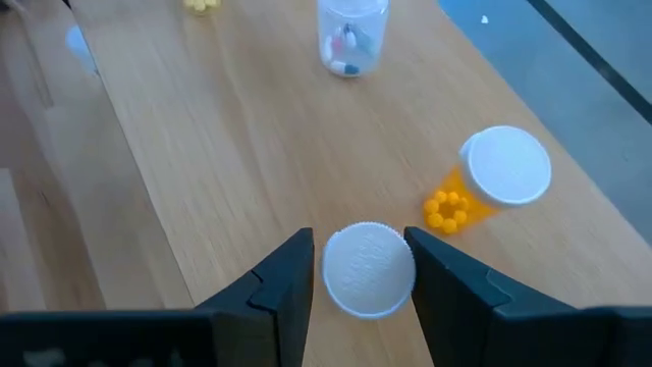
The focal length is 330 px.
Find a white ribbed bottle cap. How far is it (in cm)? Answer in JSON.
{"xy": [368, 267], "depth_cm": 9.1}
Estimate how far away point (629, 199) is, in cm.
119.9
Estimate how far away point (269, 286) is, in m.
0.066
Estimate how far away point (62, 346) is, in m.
0.035
